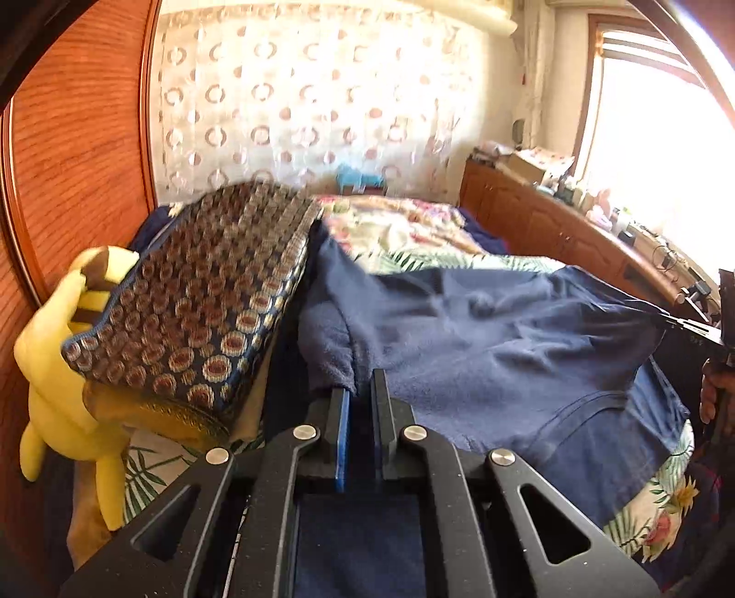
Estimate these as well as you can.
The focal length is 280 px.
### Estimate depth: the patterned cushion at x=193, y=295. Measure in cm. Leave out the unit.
18.6

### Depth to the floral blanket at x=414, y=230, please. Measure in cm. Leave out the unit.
109.1

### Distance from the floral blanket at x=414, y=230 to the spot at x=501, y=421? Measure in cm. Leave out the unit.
99.8

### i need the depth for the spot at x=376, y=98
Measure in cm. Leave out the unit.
148.7

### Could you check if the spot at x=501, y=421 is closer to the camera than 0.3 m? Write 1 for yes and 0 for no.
1

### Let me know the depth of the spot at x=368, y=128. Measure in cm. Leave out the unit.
162.7

